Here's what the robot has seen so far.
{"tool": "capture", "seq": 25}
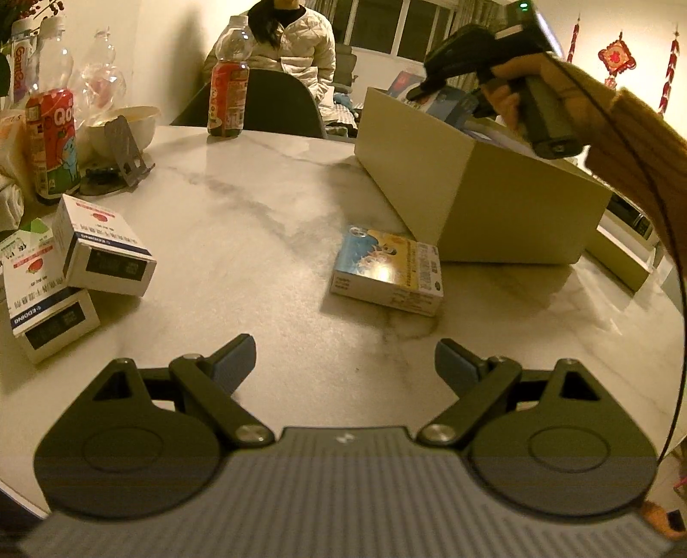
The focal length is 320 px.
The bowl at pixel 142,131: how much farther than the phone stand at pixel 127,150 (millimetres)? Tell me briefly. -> Roughly 43 mm.
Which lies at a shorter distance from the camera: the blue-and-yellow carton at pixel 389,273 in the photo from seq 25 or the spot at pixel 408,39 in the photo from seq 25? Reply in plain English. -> The blue-and-yellow carton at pixel 389,273 in the photo from seq 25.
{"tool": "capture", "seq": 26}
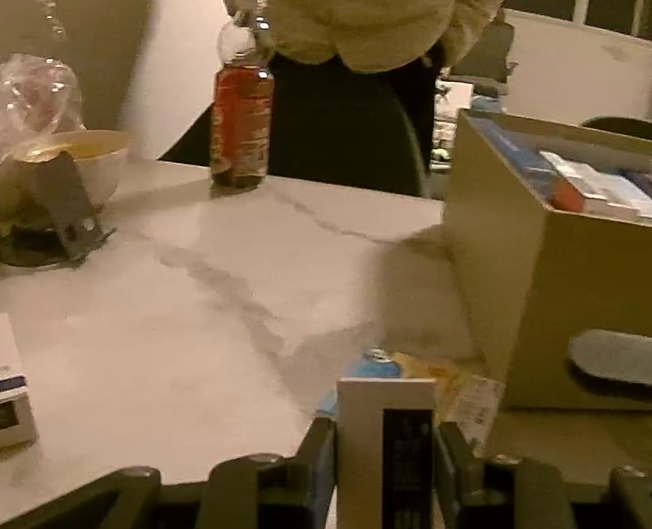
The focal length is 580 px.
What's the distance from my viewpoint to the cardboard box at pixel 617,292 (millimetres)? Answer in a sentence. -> The camera is 256 mm from the cardboard box at pixel 617,292.
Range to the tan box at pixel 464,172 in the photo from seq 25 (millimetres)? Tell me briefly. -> Maybe 221 mm.
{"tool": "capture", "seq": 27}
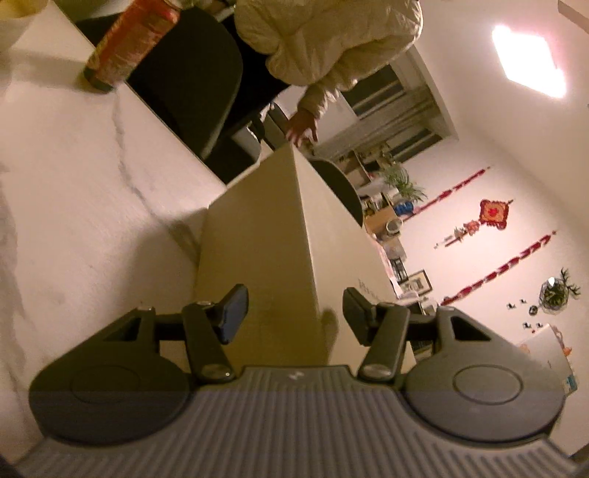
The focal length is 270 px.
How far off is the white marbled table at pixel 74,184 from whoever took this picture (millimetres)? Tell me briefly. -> Maybe 157 mm.
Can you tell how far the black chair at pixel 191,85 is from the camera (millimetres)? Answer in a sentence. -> That's 525 mm.
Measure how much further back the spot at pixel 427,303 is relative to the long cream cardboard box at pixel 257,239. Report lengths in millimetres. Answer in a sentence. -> The spot at pixel 427,303 is farther by 1682 mm.
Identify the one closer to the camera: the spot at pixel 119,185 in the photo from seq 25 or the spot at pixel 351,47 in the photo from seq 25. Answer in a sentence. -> That would be the spot at pixel 119,185 in the photo from seq 25.
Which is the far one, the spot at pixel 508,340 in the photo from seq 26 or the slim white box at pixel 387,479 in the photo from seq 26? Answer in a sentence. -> My answer is the spot at pixel 508,340 in the photo from seq 26.
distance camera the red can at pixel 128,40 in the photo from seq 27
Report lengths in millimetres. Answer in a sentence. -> The red can at pixel 128,40 in the photo from seq 27 sits about 179 mm away.
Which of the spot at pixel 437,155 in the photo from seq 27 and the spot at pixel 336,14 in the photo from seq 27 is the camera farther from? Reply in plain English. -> The spot at pixel 437,155 in the photo from seq 27, I'd say.
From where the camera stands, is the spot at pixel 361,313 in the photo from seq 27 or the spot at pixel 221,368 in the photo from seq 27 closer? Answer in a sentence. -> Pretty sure it's the spot at pixel 221,368 in the photo from seq 27.
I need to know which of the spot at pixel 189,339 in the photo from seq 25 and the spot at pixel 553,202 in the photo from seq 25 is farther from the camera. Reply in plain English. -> Looks like the spot at pixel 553,202 in the photo from seq 25.
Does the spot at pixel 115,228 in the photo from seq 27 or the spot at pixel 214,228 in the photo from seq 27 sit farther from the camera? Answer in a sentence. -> That's the spot at pixel 214,228 in the photo from seq 27.
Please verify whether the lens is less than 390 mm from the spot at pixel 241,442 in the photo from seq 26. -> yes
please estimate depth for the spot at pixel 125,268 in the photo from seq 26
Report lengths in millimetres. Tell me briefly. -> About 413 mm.
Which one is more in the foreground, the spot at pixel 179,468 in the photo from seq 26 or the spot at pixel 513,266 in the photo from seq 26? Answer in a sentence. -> The spot at pixel 179,468 in the photo from seq 26 sits closer.
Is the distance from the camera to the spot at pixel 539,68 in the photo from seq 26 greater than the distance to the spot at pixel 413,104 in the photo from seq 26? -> yes
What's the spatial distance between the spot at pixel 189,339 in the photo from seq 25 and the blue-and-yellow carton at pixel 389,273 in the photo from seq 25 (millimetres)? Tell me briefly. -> 135 mm or so.
